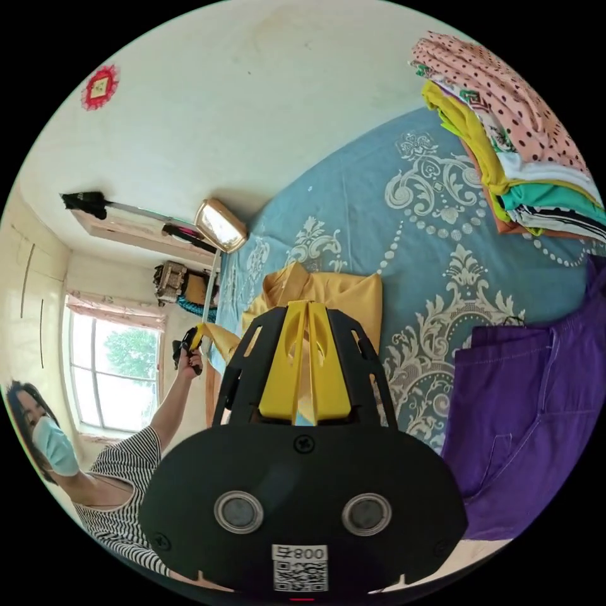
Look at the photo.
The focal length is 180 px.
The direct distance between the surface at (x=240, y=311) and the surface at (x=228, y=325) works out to 23.4 cm.
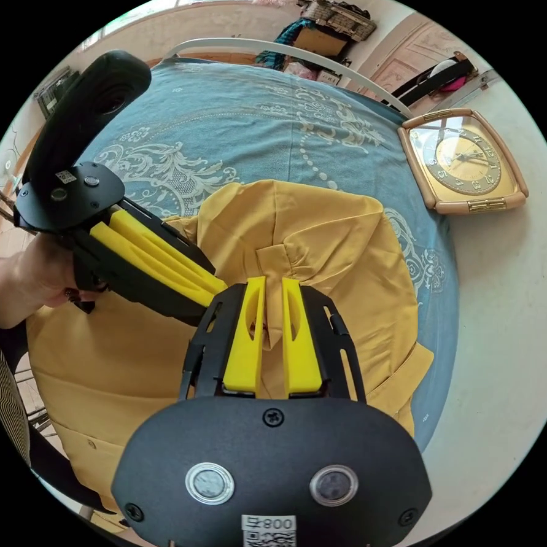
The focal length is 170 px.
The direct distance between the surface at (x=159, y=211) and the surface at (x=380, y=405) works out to 53.1 cm.
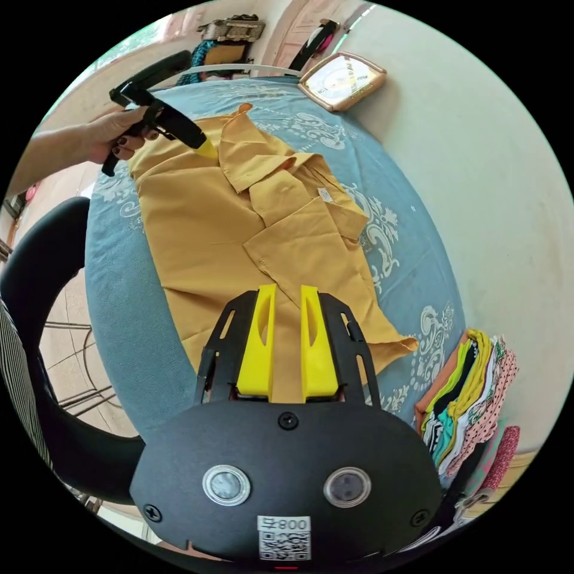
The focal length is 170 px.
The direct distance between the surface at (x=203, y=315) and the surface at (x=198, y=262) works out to 9.2 cm.
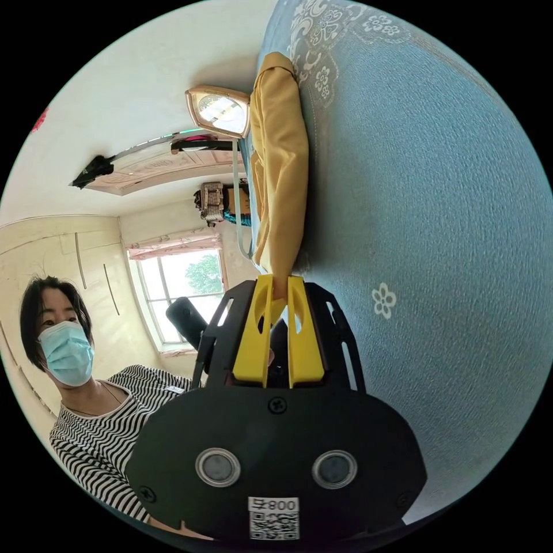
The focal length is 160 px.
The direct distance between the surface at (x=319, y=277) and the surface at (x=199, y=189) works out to 344.7 cm.
